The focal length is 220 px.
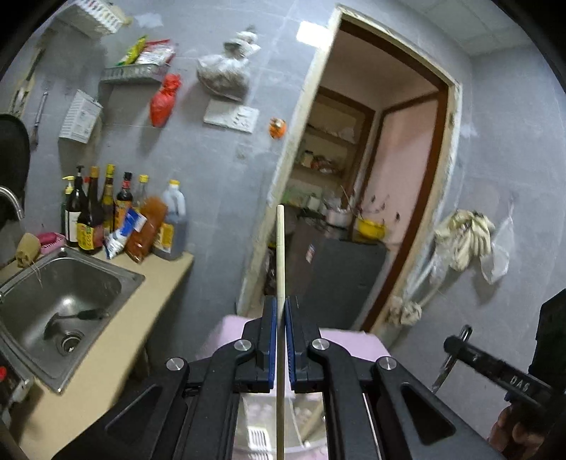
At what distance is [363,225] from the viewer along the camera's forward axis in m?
1.388

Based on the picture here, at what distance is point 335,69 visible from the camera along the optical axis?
1.523 meters

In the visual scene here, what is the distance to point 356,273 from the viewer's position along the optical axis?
130.0 centimetres

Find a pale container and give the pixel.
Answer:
[260, 435]

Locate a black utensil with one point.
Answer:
(81, 315)

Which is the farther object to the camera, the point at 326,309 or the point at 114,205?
the point at 326,309

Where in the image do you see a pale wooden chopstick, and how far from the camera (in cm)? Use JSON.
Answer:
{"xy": [280, 248], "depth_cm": 15.2}

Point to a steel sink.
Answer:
[67, 283]

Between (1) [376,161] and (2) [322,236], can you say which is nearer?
(2) [322,236]

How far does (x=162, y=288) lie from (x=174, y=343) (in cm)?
53.5

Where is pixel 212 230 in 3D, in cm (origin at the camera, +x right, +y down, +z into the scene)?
(-23.6, -5.4, 73.8)

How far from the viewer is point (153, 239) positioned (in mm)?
605

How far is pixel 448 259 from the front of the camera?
70.8 cm

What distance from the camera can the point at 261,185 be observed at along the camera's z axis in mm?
713

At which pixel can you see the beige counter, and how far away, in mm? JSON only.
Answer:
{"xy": [117, 350], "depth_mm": 278}

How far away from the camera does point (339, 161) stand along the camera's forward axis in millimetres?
2003

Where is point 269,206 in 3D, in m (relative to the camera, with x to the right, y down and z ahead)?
(-0.035, -0.137, 0.744)

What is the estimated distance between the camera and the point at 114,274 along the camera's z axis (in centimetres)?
46.3

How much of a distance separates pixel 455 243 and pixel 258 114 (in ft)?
2.964

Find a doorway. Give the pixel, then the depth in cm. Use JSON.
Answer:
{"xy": [382, 195], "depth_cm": 153.3}

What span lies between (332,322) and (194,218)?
113.0 cm

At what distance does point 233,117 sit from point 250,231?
1.312 feet

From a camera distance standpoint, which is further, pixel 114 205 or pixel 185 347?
pixel 185 347
